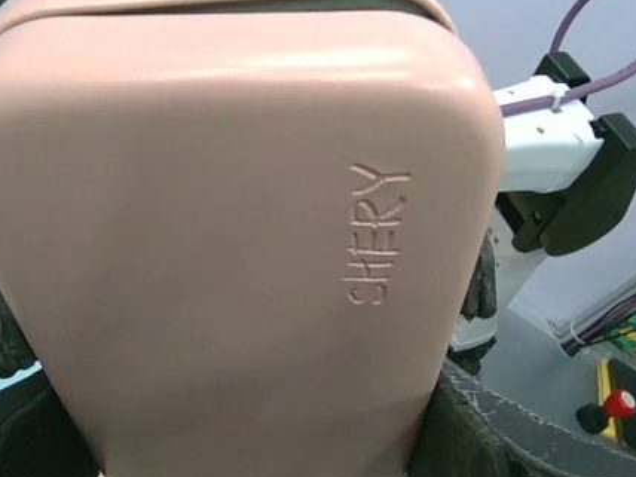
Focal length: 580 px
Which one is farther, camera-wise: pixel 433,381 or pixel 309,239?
Pixel 433,381.
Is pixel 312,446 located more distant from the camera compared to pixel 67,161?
Yes.
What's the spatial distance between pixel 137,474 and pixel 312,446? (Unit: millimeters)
37 millimeters.
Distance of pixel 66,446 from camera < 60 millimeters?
No.
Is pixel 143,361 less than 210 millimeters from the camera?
Yes.
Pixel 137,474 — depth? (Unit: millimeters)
117 millimeters.
